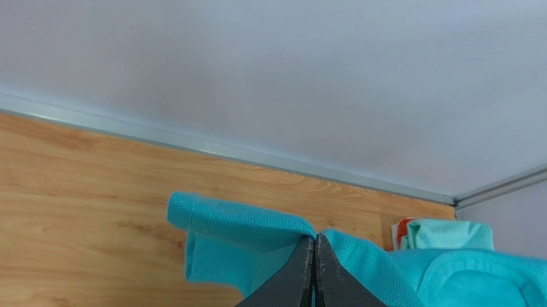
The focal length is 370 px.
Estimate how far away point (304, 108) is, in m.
0.562
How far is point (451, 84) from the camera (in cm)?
52.7
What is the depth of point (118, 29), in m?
0.398
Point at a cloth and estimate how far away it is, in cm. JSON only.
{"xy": [418, 233], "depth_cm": 72.3}
